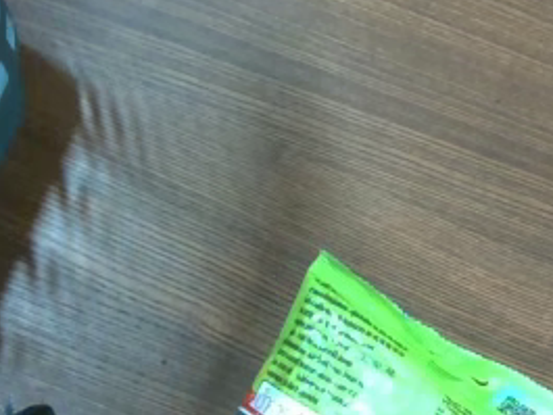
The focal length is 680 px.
Query: Pixel (x=78, y=340) is how far from pixel (x=337, y=274), in meters? Tell me briefly.
Result: Close to 0.120 m.
Query: what depth is pixel (x=526, y=320) at
In meters, please. Tell me briefly.
Result: About 0.316 m from the camera.
Query: Which lies at the greater depth: pixel (x=241, y=80) or pixel (x=337, y=274)? Tell me briefly.
Result: pixel (x=241, y=80)
Query: Does pixel (x=430, y=151) fall at a range of less than 0.14 m from the camera?
Result: Nope
Query: Report the depth value at pixel (x=78, y=340). In meters, please. Tell me briefly.
Result: Estimated at 0.324 m.
